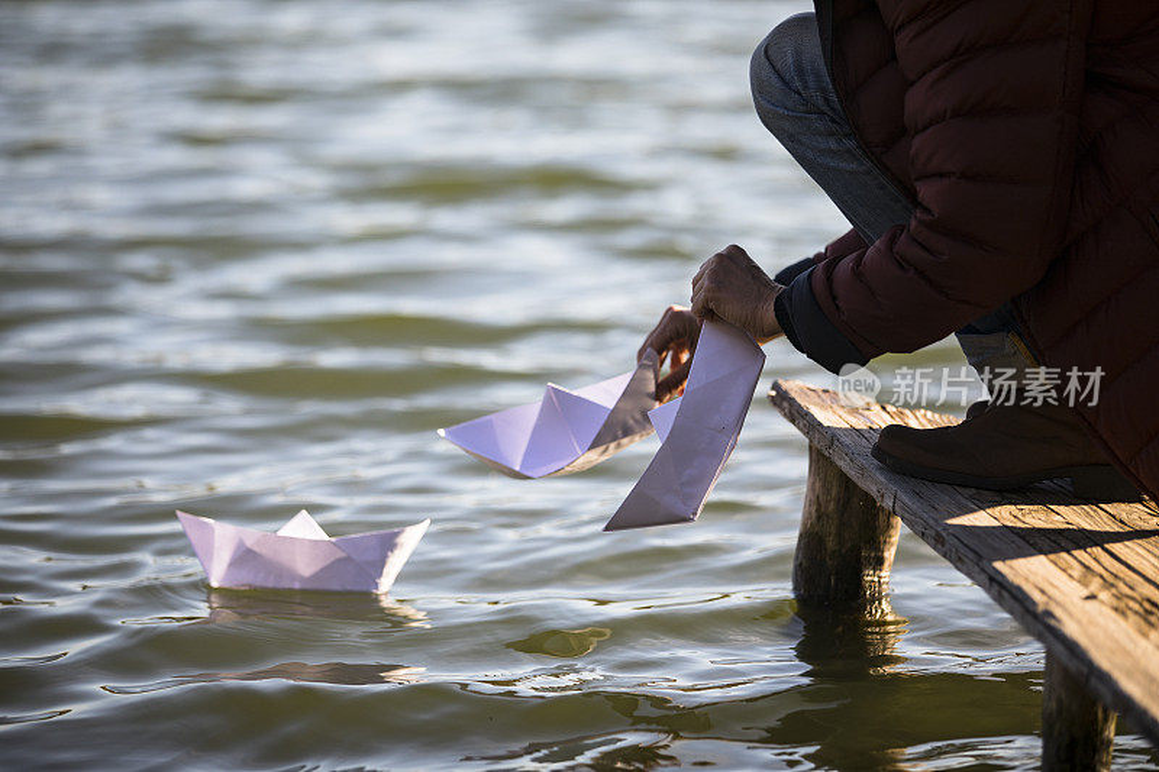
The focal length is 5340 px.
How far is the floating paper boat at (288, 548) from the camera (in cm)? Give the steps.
Endpoints: (176, 516), (429, 526)
Physical size ≈ 26.8 cm
Apparent size = √((429 - 176)² + (526 - 516)²) = 253 px
Distance = focal length · physical size / apparent size = 5340 · 26.8 / 253 = 565.7 cm
